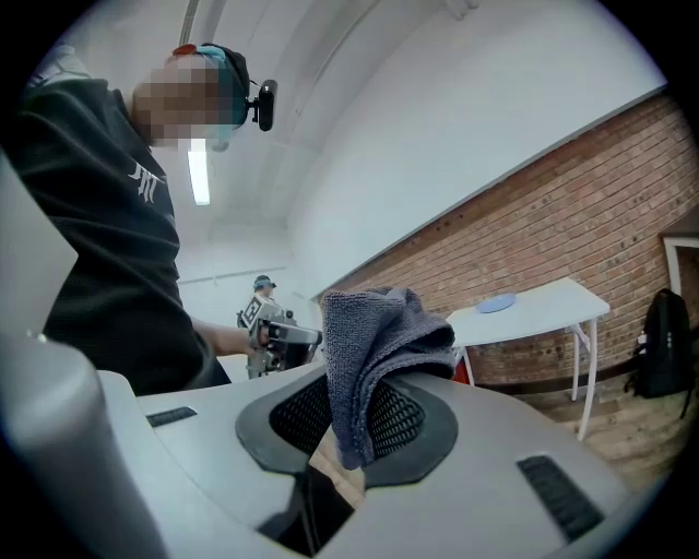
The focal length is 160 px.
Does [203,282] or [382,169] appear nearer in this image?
[382,169]

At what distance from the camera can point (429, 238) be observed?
1.232 m

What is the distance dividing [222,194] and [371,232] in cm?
232.1

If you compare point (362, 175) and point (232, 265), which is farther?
point (232, 265)

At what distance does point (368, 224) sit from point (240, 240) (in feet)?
7.229

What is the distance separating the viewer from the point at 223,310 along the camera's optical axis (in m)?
2.004

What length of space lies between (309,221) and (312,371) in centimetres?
250.8

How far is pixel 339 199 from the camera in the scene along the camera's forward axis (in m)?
1.774

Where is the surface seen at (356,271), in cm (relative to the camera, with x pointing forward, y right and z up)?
(193.9, 7.9, 12.1)

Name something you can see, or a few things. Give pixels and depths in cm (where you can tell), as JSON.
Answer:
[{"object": "backpack", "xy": [656, 349]}, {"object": "cloth", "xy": [378, 328], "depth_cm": 8.2}, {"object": "plate", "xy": [497, 304], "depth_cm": 81.5}]

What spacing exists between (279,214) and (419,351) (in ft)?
10.975

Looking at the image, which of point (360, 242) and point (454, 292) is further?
point (360, 242)

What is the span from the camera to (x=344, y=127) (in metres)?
1.518

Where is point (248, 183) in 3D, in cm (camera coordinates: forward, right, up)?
(200.8, -149.4, 144.2)

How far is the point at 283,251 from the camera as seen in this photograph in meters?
2.836

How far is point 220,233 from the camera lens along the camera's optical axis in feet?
7.343

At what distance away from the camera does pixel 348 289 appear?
209.9cm

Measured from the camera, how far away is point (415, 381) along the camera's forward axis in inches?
2.87
